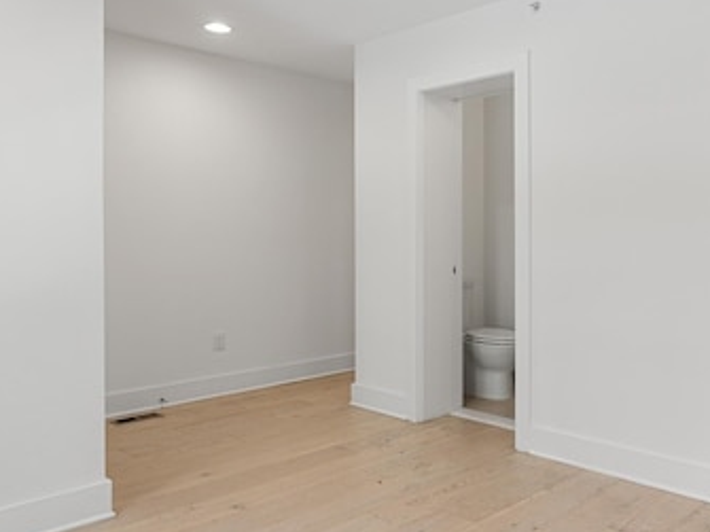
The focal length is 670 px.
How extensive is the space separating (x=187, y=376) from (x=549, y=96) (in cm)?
306

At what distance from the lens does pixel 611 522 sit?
2.49 metres

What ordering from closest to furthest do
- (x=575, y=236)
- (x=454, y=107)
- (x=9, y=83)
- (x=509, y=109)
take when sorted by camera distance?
(x=9, y=83) < (x=575, y=236) < (x=454, y=107) < (x=509, y=109)

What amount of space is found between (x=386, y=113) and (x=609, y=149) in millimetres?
1624

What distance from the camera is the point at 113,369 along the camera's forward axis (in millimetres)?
4526

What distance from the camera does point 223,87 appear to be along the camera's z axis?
4894mm

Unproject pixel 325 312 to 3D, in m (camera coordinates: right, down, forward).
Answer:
(-0.21, 0.36, 5.50)

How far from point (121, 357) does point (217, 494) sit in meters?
1.80

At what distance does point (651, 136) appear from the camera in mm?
2744

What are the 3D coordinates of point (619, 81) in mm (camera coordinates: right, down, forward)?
(1198, -836, 2853)

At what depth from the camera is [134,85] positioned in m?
4.52

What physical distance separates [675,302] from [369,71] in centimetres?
246

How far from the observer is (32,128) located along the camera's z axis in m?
2.63

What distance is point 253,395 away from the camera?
4879mm

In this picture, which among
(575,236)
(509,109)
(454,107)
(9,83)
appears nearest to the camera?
(9,83)

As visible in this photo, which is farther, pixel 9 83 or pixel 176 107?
pixel 176 107

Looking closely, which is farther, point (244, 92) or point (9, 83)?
point (244, 92)

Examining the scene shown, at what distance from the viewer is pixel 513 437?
354 cm

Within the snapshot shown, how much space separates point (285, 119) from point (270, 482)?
9.60 feet

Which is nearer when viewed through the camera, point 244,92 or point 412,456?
point 412,456

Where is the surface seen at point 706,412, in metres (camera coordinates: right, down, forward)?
(1.45, 0.61, 2.61)

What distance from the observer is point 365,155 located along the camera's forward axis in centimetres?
433

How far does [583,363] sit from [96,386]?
6.78 feet
